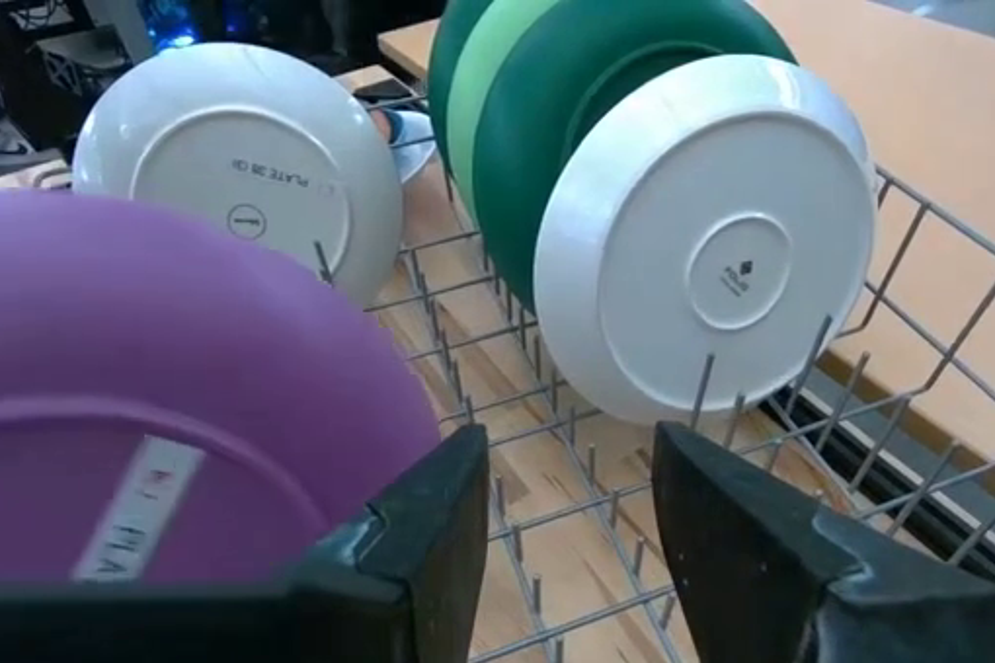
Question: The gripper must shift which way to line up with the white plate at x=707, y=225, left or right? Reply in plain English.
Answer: That's right.

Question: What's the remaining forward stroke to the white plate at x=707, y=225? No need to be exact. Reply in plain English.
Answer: 25 centimetres from the fingertips.

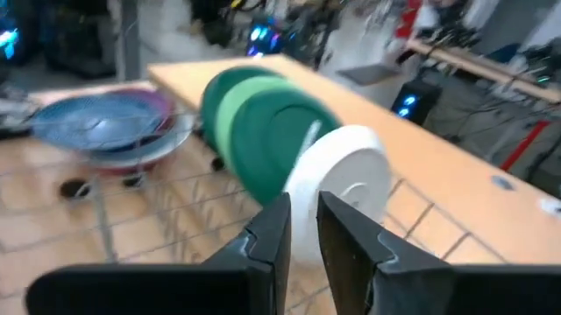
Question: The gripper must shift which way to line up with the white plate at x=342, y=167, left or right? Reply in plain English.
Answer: That's right.

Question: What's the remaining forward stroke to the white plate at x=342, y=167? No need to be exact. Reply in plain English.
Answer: 25 centimetres from the fingertips.

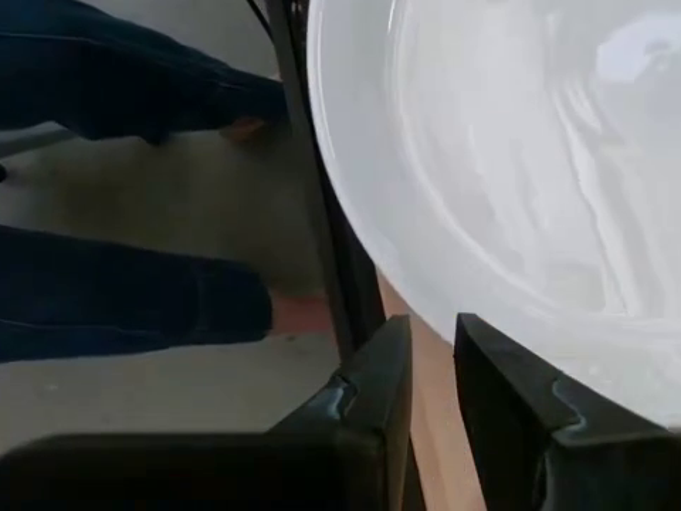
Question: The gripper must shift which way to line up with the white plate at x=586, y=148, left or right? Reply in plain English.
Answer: That's right.

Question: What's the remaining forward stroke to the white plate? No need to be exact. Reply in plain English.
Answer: 7 centimetres from the fingertips.

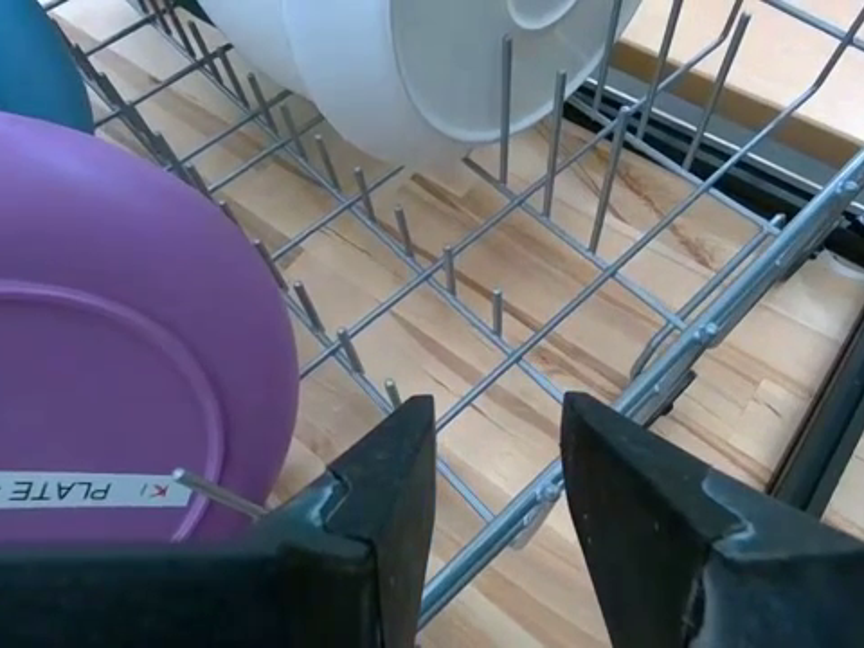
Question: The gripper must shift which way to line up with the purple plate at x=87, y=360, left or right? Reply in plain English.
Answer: That's left.

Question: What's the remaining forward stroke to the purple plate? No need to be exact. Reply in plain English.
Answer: 5 centimetres from the fingertips.

